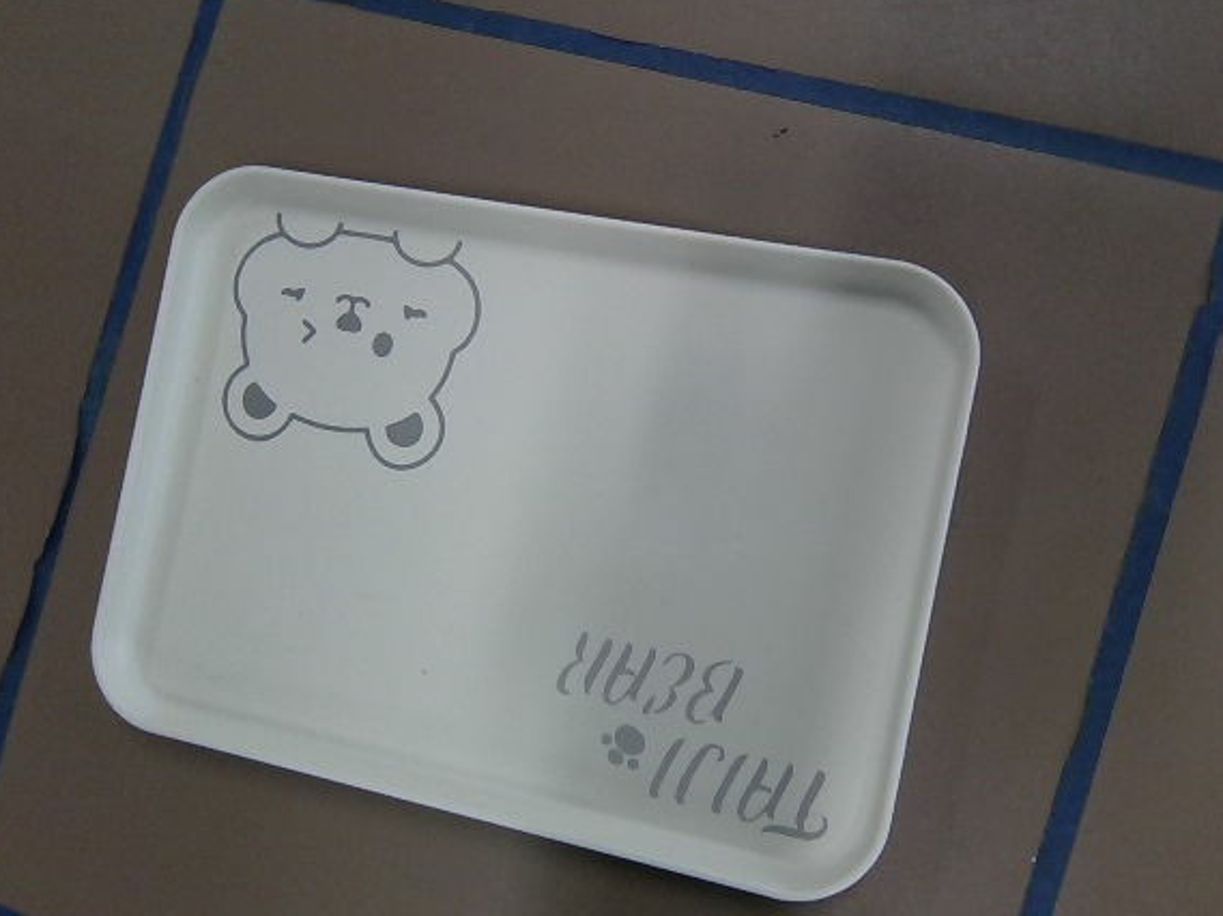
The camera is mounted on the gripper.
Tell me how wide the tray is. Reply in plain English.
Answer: Approximately 0.308 m.
